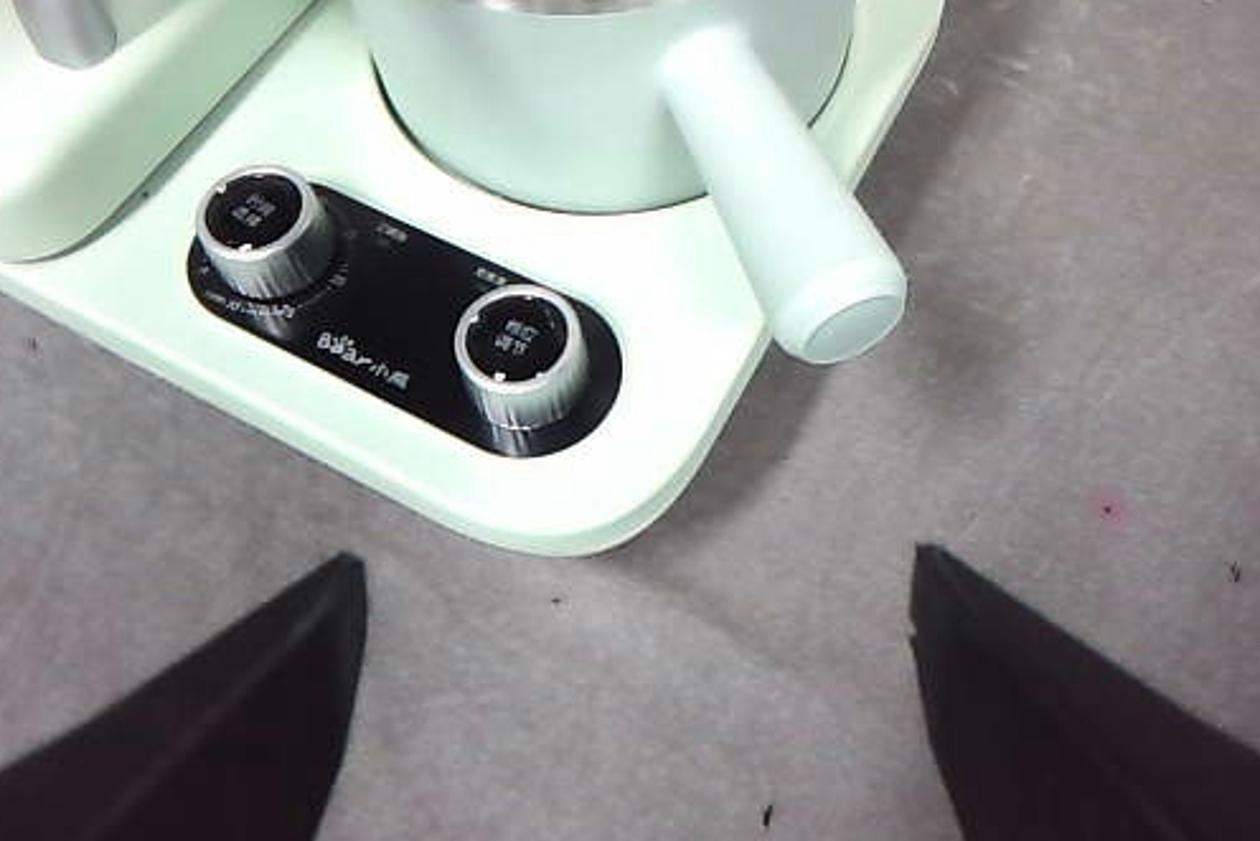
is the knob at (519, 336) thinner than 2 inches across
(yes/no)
Yes
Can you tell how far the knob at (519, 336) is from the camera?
11.6 inches
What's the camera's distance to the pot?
11.2 inches
